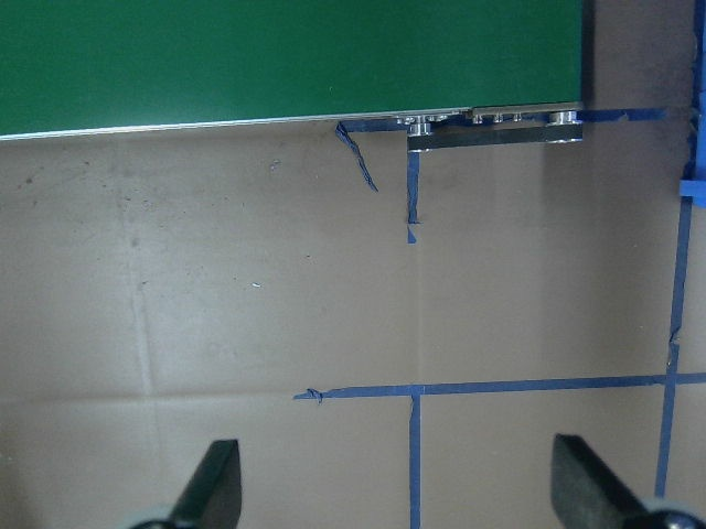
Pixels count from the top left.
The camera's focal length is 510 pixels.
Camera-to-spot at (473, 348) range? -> The camera is 471 millimetres from the spot at (473, 348).
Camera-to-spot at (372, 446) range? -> The camera is 489 millimetres from the spot at (372, 446).
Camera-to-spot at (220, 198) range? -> The camera is 443 millimetres from the spot at (220, 198).
